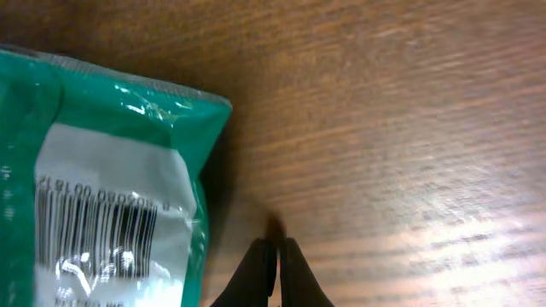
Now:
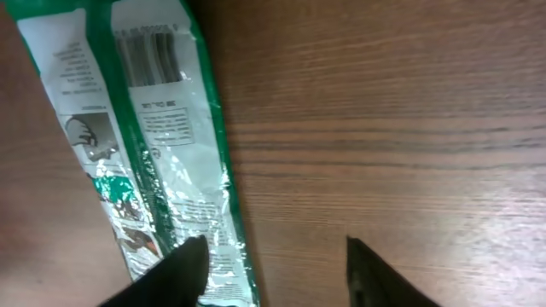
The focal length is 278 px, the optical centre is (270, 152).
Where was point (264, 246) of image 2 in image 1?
out of view
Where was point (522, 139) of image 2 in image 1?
[508, 245]
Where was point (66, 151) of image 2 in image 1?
out of view
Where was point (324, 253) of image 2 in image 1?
out of view
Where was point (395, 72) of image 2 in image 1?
[327, 177]
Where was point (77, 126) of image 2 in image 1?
out of view
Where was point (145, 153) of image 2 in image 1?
out of view
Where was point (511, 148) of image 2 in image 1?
[498, 259]
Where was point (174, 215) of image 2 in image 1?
out of view
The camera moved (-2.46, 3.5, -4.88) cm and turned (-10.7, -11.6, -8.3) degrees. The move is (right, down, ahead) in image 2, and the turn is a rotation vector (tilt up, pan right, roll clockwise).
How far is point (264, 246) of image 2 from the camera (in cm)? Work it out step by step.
In image 1: out of view, so can't triangulate
Estimated depth ≈ 20.8 cm
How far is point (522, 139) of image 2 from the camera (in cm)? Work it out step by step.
In image 1: (508, 245)
Lens distortion: small
With the camera's turn undone = (508, 245) rotated by (10.7, 11.6, 8.3) degrees = (590, 246)
Parallax in y = 246 - 139 = 107 px
Pixels from centre = 246 - 152 = 94 px
Depth = (focal length · move down - pixels from centre · move ahead) / parallax = (278 · 3.5 - 94 · (-4.88)) / 107 = (973 - (-458.72)) / 107 = 1431.72 / 107 = 13.4 cm
